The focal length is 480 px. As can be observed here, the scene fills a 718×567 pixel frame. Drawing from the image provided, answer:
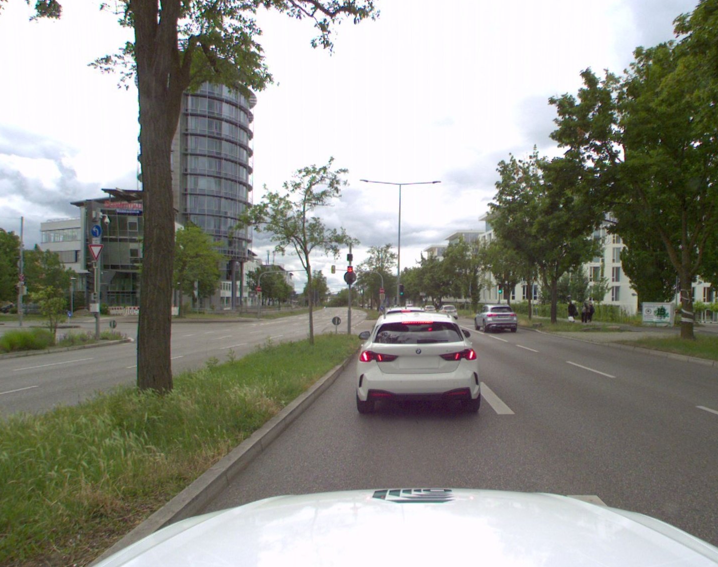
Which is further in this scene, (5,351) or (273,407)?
(5,351)

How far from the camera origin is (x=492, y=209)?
33496 mm

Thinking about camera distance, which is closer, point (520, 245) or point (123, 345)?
point (123, 345)

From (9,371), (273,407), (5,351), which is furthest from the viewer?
(5,351)

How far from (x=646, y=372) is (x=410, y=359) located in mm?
6785

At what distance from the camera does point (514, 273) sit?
42499 millimetres

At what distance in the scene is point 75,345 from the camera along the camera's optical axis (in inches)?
836

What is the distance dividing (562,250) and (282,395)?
2835cm

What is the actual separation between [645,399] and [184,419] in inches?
267

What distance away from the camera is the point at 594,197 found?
61.3ft

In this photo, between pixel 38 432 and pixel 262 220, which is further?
pixel 262 220

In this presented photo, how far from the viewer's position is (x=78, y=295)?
2699 inches

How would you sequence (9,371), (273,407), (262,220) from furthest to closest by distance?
(262,220) → (9,371) → (273,407)

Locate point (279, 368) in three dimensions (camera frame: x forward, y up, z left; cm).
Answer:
(1033, -178, 164)

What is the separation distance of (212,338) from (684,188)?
22804 mm

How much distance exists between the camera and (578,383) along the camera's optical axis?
9.00 metres

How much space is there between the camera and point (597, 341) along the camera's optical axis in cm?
1845

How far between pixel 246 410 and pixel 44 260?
2214 inches

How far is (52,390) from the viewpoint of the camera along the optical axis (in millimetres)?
10109

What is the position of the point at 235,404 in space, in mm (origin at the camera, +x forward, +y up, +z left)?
(6372, -1543, 1565)

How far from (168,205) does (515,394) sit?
20.3ft

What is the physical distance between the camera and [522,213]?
2991cm

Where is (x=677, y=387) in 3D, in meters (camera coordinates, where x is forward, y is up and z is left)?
(8.29, -1.88, -5.87)
